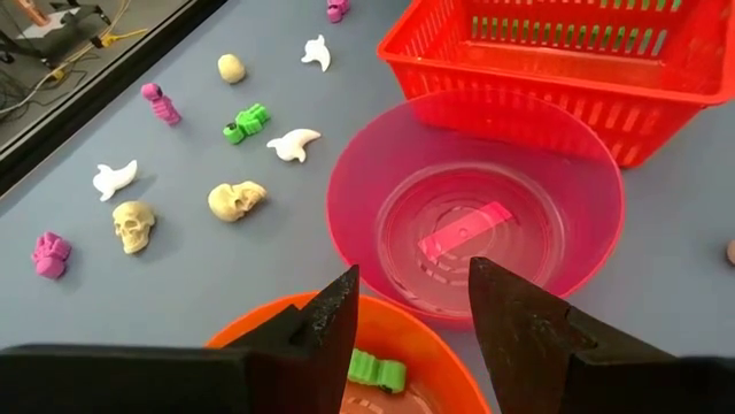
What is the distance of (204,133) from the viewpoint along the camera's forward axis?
28.7cm

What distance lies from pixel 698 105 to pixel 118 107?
0.41 metres

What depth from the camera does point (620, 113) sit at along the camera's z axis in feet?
0.52

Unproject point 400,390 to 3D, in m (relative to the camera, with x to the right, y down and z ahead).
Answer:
(0.012, 0.073, 0.150)

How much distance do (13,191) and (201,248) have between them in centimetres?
20.5

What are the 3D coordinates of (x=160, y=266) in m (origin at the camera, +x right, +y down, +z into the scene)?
(-0.128, 0.034, 0.225)

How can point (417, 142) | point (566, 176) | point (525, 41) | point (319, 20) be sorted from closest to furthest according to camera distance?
1. point (566, 176)
2. point (417, 142)
3. point (525, 41)
4. point (319, 20)

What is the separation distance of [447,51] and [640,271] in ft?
0.59

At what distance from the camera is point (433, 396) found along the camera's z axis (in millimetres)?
148

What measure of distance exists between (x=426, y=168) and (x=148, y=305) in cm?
17.7

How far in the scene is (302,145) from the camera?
0.817 feet

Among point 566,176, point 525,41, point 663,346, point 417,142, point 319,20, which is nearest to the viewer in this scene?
point 663,346

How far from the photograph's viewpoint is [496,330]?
0.273 ft

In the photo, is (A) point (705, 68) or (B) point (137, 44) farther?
(B) point (137, 44)

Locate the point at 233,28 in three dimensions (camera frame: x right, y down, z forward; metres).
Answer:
(-0.139, -0.185, 0.374)

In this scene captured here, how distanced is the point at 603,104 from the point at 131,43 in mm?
418

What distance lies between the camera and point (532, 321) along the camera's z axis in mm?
68

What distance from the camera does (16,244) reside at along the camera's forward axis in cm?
26.4

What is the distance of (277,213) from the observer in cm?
22.9

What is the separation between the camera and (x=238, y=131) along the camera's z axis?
268 mm

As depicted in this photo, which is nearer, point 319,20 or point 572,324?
point 572,324

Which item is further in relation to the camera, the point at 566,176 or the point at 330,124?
the point at 330,124

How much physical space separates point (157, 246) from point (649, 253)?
0.27 meters
